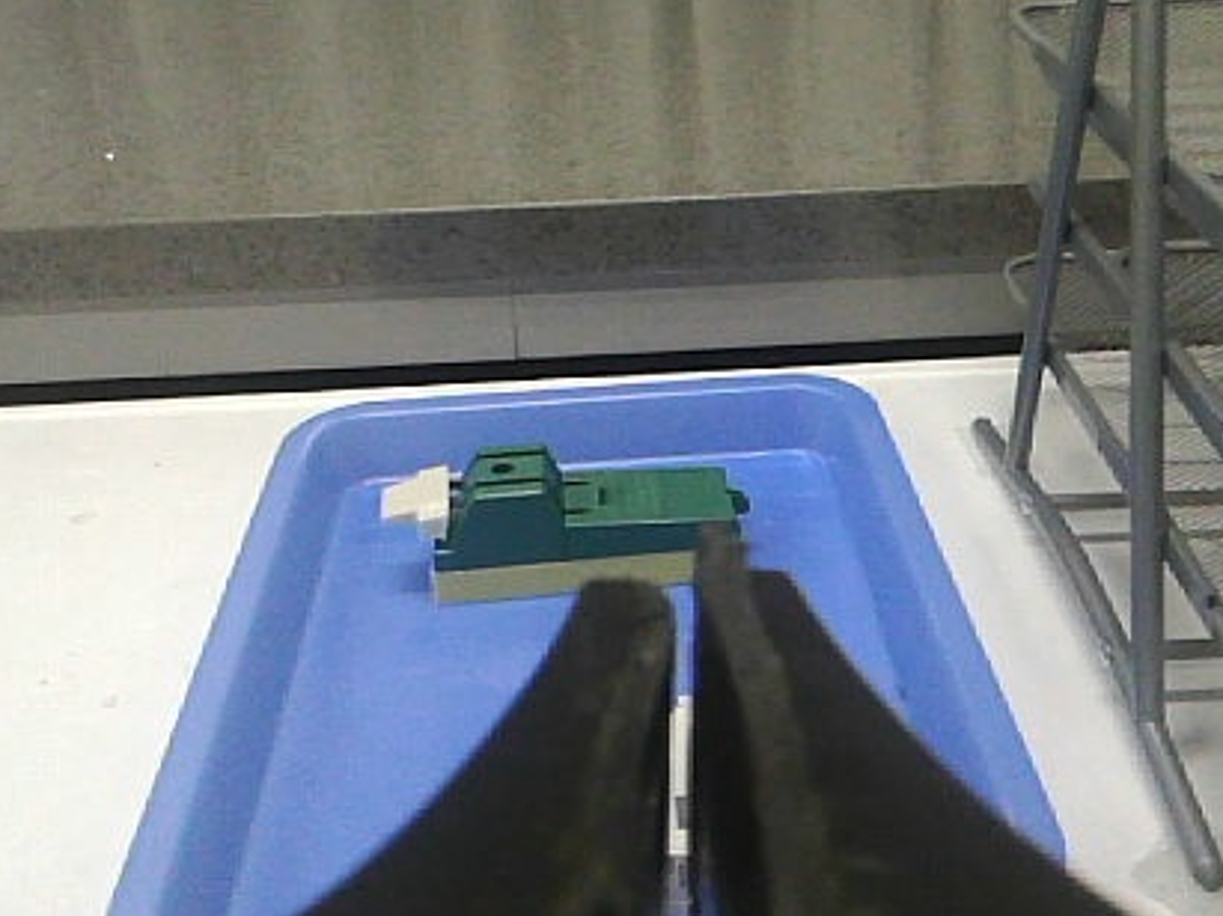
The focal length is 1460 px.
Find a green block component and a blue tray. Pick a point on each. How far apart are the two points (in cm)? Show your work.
Green block component: pixel (543, 524), depth: about 55.2 cm
Blue tray: pixel (343, 694), depth: about 51.6 cm
Offset across the image: about 8.6 cm
Depth offset = 55.2 - 51.6 = 3.6 cm
Distance = sqrt(offset across the image^2 + depth offset^2) = sqrt(8.6^2 + 3.6^2) = 9.3 cm
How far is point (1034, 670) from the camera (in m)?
0.521
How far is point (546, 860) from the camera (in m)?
0.077
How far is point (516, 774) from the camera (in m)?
0.087
